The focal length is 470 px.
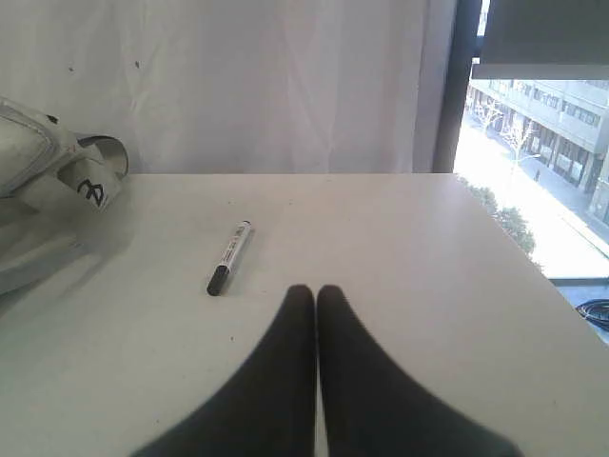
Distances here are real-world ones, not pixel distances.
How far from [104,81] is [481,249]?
0.544 metres

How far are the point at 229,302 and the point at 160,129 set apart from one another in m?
0.364

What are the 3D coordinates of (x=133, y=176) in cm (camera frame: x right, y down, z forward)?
(-24.7, -4.6, 68.6)

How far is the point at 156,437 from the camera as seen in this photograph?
30.4cm

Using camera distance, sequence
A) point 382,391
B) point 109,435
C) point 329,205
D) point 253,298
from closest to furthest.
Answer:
point 382,391
point 109,435
point 253,298
point 329,205

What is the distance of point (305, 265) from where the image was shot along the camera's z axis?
0.483 m

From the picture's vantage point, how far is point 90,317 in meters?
0.410

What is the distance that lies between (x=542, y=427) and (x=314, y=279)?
0.222m

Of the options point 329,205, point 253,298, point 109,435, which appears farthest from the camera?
point 329,205

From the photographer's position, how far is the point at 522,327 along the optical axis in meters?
0.402

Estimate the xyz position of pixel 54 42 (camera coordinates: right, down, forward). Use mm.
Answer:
(-333, -223, 635)

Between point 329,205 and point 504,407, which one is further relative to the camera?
point 329,205

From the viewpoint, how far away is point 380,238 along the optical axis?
53.3 centimetres

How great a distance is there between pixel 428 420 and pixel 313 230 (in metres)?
0.484

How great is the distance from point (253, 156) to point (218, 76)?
0.128 meters

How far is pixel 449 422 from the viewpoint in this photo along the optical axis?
63 mm

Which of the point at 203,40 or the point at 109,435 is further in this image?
the point at 203,40

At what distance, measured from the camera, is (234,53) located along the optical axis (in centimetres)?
66.0

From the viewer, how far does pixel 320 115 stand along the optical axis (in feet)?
2.311

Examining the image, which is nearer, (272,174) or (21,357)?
(21,357)

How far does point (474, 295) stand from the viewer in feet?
1.444

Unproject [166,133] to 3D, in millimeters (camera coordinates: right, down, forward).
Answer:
(-204, -111, 699)

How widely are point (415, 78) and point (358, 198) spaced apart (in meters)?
0.207
